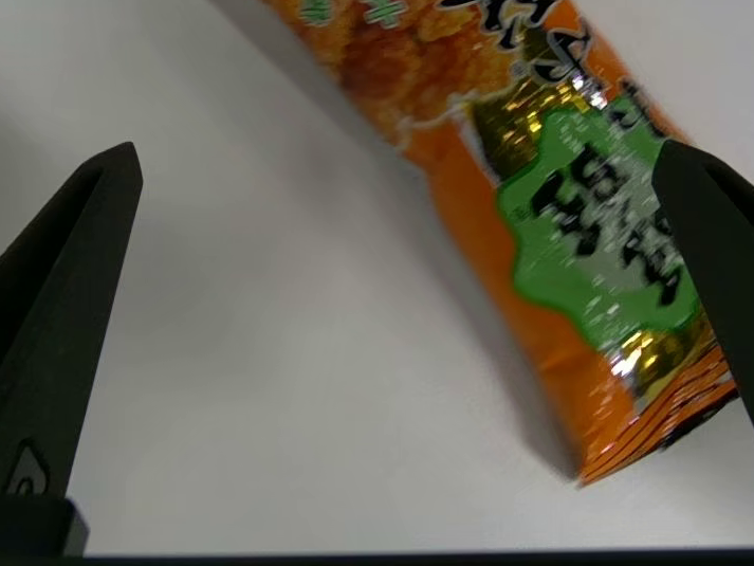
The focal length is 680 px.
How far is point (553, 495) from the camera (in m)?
0.224
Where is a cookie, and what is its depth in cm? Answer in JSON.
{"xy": [515, 121], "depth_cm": 19.8}
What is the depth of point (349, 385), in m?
0.224
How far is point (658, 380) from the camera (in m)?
0.199
